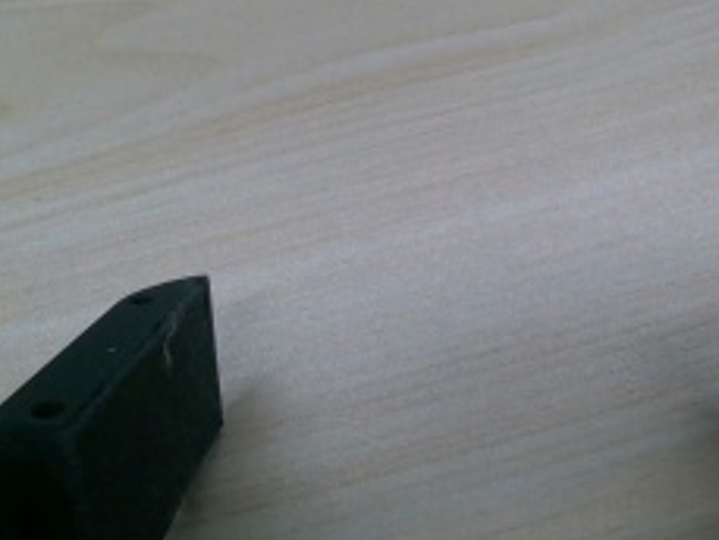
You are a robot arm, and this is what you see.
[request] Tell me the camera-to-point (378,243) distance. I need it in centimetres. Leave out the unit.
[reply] 11.7
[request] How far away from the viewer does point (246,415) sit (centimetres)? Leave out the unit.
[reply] 10.6
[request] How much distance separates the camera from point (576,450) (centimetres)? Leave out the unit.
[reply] 9.8
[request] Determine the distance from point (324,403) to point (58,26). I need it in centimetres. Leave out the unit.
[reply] 10.4
